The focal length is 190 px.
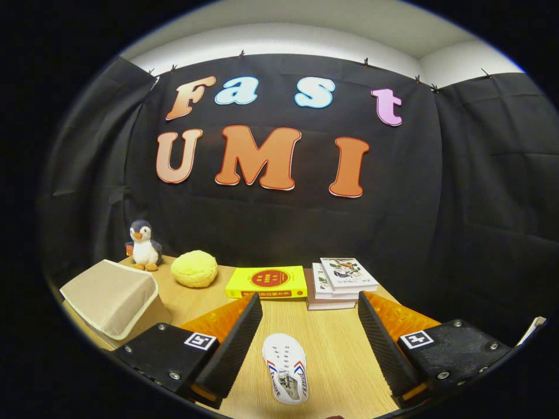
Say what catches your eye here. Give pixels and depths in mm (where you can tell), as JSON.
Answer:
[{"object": "yellow book", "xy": [268, 282], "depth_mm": 557}, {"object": "plush penguin", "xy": [143, 245]}, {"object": "round yellow cushion", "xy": [194, 268], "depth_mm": 547}, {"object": "beige fabric storage box", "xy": [112, 297]}, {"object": "white shoe", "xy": [285, 368]}, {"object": "wooden table", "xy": [333, 349], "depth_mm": 306}]

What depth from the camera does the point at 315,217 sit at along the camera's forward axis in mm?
804

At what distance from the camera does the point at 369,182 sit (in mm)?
765

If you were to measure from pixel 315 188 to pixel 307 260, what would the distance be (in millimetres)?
367

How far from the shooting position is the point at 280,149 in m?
0.780

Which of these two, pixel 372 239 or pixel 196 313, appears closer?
pixel 196 313

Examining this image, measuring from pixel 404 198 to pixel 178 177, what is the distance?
1102 mm

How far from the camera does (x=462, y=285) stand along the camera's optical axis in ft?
1.594

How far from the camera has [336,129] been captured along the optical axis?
29.52 inches

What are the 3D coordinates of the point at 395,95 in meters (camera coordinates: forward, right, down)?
(0.689, 0.569, -0.712)

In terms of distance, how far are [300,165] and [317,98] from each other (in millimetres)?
397

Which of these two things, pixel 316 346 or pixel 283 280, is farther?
pixel 283 280

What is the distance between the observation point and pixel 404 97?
0.684 m

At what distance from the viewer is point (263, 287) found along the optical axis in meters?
0.528

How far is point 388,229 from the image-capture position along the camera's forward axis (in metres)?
0.772

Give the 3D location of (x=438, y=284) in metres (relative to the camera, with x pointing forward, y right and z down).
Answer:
(0.634, 0.773, 0.431)

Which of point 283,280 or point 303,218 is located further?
point 303,218

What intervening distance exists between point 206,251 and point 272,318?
0.566 m
